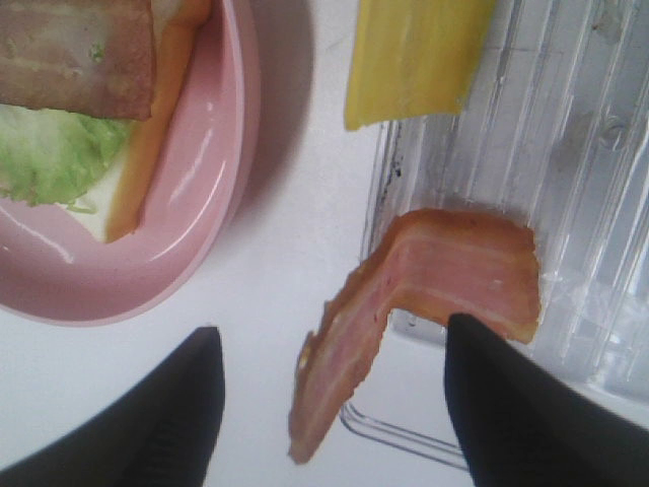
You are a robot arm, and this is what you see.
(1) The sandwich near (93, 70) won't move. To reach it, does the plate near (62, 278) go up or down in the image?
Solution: up
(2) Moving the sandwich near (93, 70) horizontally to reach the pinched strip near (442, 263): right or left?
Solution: right
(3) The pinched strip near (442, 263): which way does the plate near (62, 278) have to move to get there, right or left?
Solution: right
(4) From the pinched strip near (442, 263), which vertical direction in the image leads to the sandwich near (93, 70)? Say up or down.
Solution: up
